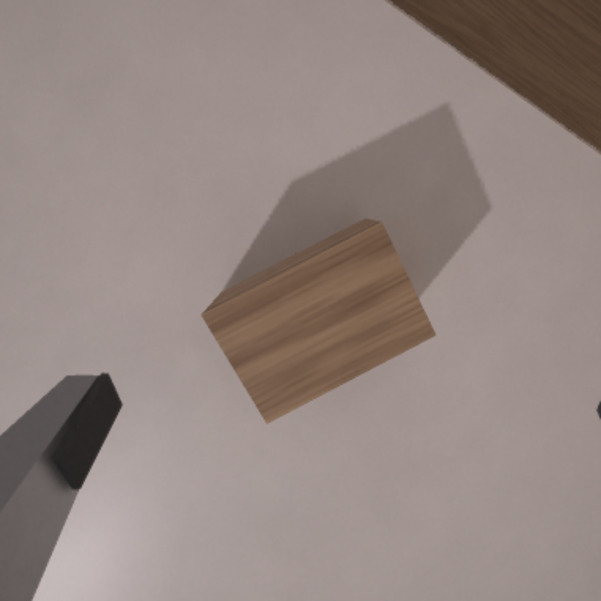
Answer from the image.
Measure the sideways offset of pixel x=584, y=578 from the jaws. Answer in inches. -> About 5.9 in to the right.
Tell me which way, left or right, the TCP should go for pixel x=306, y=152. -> Looks like left.
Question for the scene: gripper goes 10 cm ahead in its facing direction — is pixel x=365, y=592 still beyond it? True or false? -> False
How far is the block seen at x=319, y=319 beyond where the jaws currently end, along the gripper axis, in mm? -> The block seen at x=319, y=319 is 99 mm ahead.
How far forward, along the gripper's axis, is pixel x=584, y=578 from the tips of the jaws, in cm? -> I'd say 7.8 cm.
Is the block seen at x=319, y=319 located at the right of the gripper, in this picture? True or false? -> False
